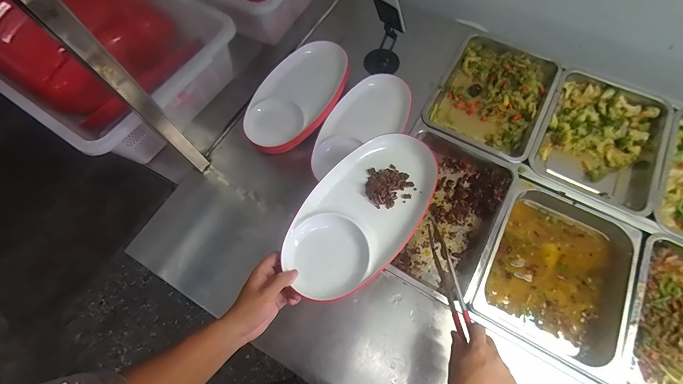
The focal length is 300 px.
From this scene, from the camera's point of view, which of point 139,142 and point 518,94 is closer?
point 139,142

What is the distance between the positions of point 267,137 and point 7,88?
0.536 meters

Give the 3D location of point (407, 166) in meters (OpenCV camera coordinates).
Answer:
(0.124, -0.049, 0.569)

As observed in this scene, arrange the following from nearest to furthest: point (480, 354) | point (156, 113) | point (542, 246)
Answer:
1. point (480, 354)
2. point (542, 246)
3. point (156, 113)

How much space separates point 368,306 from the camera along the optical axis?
59.1cm

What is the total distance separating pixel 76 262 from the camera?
147.4 centimetres

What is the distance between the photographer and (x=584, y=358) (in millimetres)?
559

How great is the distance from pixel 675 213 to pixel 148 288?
5.958 ft

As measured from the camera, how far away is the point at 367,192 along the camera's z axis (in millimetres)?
542

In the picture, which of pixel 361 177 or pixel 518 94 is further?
pixel 518 94

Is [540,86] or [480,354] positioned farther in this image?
[540,86]

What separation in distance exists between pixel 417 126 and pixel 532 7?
3.757 feet

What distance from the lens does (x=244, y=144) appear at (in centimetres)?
72.3

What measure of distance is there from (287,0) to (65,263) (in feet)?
5.294

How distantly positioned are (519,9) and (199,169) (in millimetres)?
1540

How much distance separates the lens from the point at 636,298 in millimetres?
572

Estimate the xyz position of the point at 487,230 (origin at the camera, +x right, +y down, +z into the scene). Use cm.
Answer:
(31.2, 8.2, 64.5)

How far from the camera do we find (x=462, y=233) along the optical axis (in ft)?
2.230

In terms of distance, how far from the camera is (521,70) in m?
0.807

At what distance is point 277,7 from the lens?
0.724 metres

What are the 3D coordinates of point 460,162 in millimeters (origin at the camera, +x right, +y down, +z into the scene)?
(288, -72, 732)

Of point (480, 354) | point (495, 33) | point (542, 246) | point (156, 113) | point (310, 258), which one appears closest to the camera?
point (480, 354)

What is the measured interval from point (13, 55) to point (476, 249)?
1.169m
